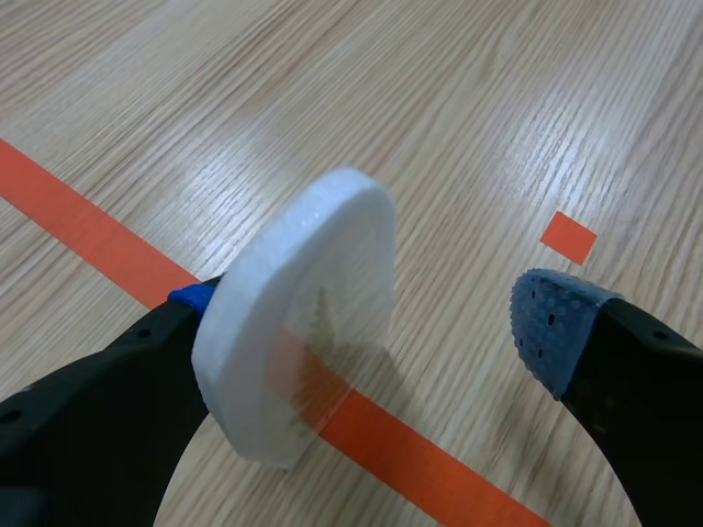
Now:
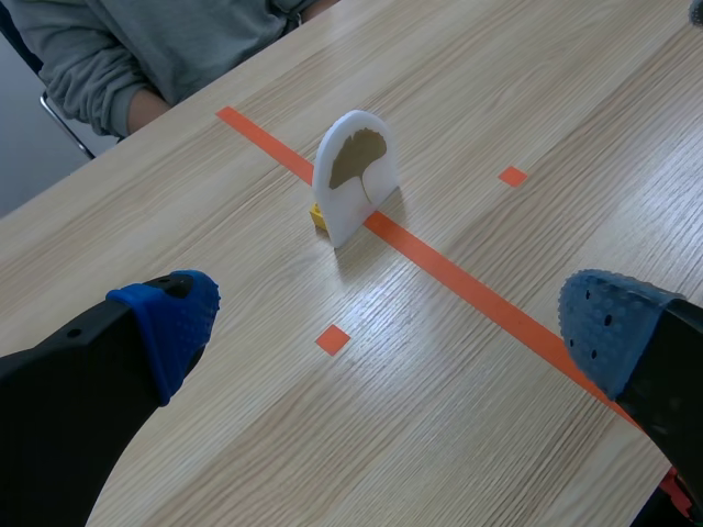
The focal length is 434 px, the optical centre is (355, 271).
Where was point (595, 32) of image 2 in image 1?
out of view
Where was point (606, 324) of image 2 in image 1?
on the gripper
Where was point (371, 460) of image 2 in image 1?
out of view
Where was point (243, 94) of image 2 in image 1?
out of view
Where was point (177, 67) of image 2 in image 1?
out of view
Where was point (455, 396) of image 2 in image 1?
out of view
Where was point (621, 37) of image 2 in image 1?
out of view
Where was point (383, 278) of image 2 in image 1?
out of view
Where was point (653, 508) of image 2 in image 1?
out of view
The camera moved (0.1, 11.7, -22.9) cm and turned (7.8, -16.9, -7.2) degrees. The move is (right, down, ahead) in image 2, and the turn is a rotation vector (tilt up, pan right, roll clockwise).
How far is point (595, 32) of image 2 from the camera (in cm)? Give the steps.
In image 1: out of view, so can't triangulate
Estimated depth ≈ 43.7 cm
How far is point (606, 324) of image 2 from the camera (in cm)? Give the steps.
In image 1: it moves with the camera, so can't triangulate
Estimated depth ≈ 9.1 cm
